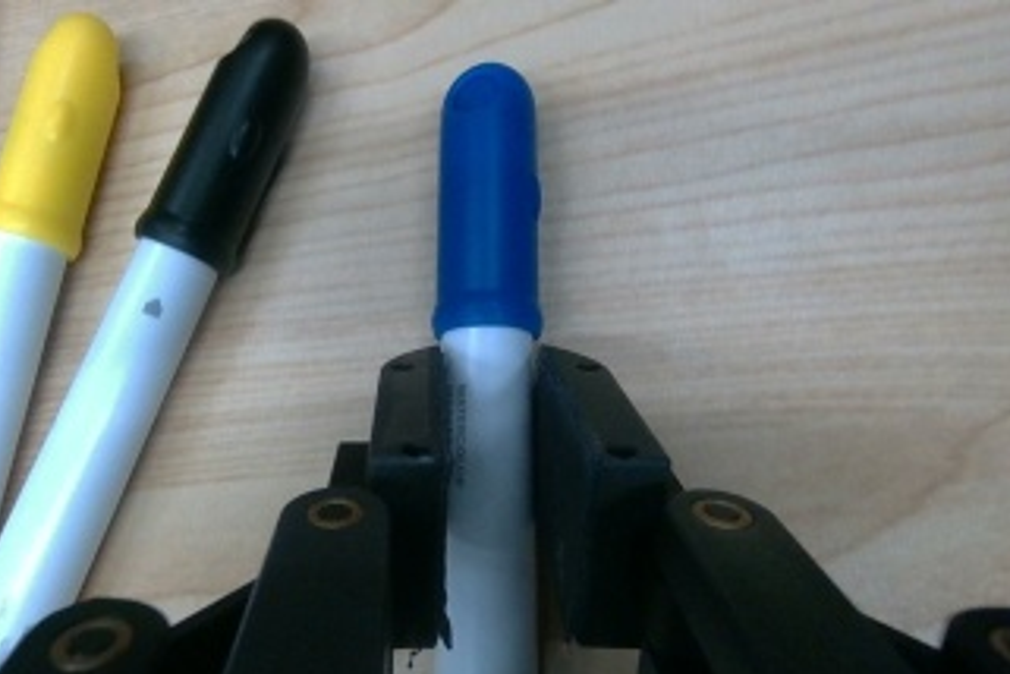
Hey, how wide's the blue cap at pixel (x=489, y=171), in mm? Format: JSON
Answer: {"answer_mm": 14}
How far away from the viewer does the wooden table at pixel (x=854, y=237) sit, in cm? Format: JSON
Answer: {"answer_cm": 11.0}
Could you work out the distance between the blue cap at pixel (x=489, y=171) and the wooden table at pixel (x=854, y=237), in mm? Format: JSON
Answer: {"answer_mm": 63}
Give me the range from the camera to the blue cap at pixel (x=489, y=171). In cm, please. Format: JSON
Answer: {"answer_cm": 9.3}
